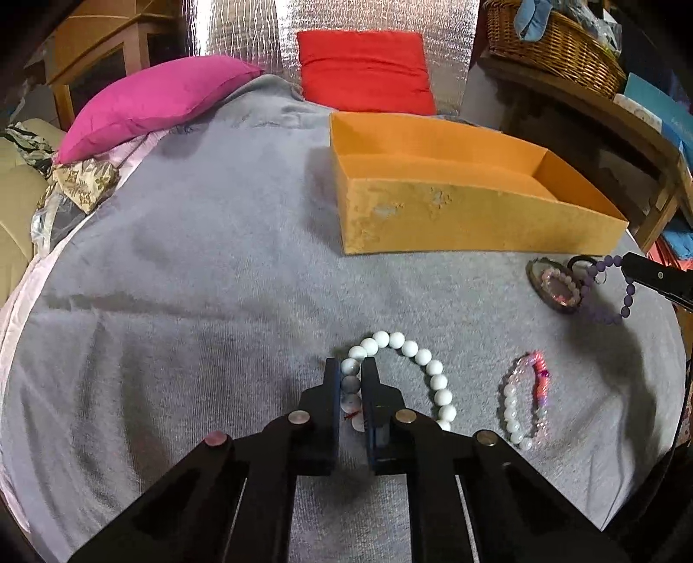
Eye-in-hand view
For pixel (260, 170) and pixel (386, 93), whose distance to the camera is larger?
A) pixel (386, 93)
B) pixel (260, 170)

A

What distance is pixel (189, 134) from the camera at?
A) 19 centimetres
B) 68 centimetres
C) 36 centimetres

C

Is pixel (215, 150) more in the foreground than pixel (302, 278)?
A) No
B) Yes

A

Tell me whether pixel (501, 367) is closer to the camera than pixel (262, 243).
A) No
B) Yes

B

